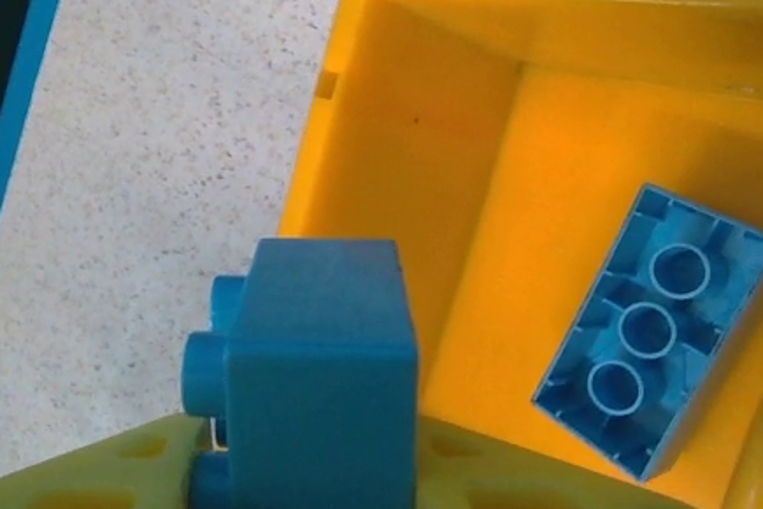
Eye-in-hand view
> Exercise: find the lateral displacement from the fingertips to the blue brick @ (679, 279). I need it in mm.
right 90
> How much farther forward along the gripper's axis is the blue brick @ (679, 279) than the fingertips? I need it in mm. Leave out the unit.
66
